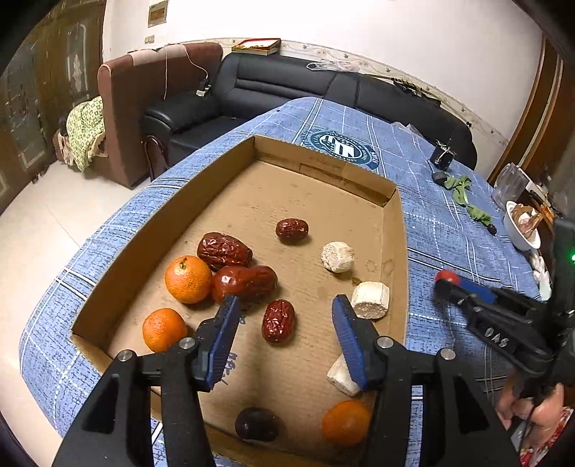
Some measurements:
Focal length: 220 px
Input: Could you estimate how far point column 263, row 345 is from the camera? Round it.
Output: 14 centimetres
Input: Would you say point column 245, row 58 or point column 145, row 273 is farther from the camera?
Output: point column 245, row 58
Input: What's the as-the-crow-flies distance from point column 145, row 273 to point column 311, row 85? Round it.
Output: 137 centimetres
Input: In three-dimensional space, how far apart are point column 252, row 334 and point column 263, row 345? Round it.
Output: 1 centimetre
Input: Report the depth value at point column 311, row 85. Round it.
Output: 109 centimetres
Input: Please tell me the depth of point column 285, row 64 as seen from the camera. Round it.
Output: 106 centimetres
